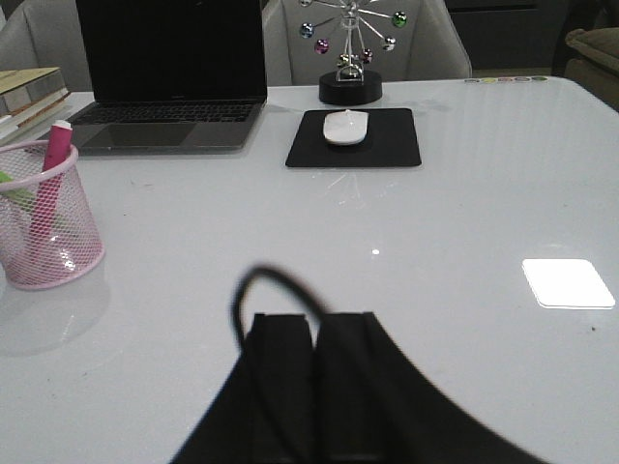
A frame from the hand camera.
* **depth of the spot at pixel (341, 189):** 21 inches.
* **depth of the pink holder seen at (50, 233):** 15 inches.
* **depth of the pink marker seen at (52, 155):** 16 inches.
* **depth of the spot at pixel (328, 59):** 39 inches.
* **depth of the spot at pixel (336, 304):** 14 inches.
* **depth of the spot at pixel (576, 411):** 11 inches.
